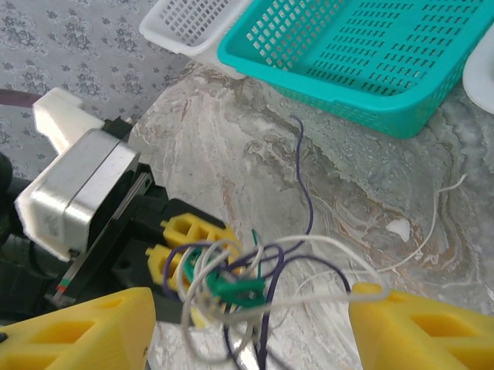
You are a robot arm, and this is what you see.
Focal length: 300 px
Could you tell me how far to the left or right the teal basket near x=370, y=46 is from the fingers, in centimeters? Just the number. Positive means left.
-15.4
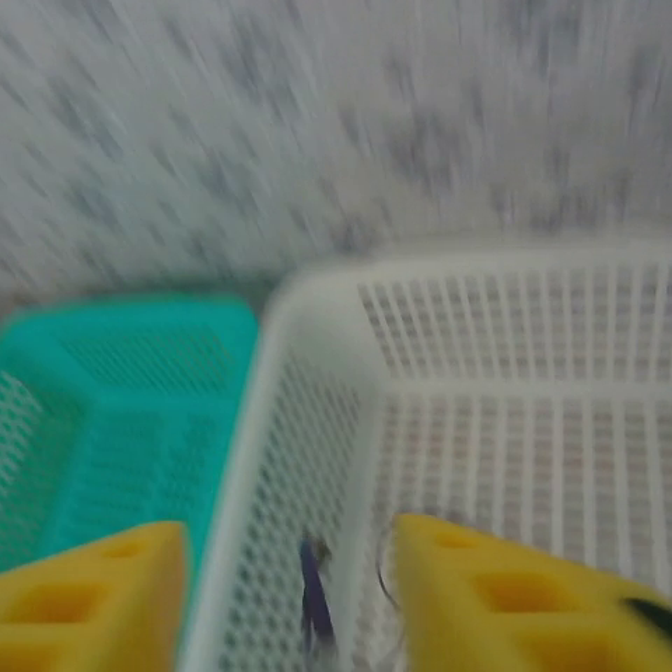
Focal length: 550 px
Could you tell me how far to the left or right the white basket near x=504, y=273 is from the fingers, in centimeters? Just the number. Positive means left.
-11.7
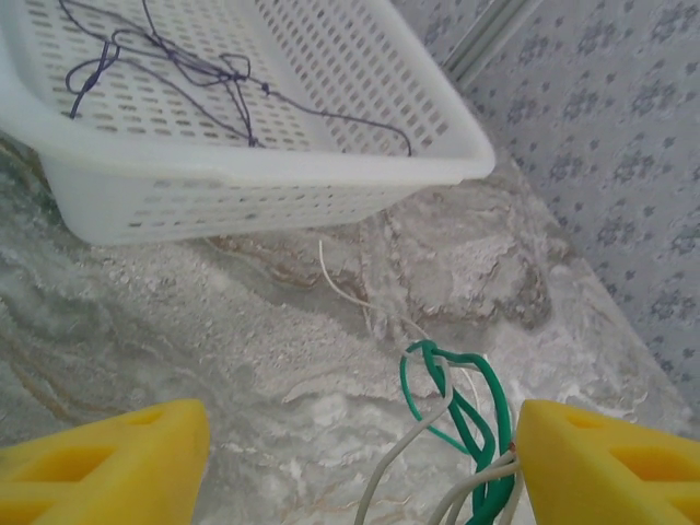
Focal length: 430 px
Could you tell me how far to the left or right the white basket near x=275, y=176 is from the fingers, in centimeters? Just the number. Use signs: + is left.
+3.1
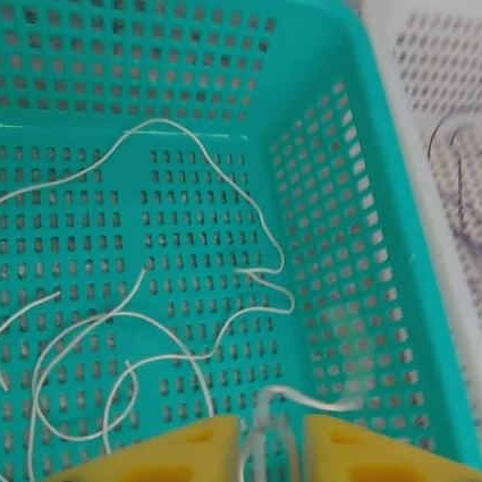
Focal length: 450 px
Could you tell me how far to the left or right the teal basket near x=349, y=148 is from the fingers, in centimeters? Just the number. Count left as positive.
-4.6
